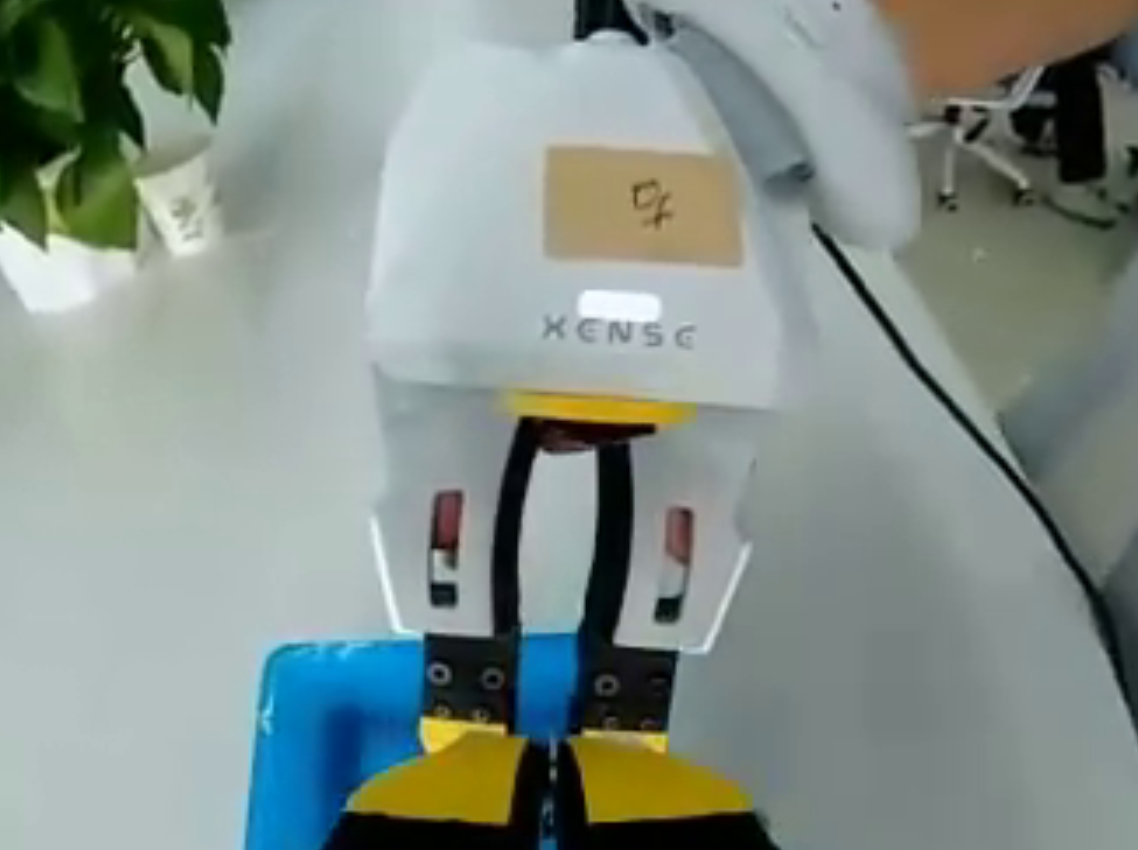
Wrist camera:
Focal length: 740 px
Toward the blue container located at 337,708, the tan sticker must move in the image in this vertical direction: down.
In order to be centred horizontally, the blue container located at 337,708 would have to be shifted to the right.
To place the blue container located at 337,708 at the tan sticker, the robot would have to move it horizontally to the right in the image.
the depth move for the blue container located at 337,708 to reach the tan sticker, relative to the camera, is closer
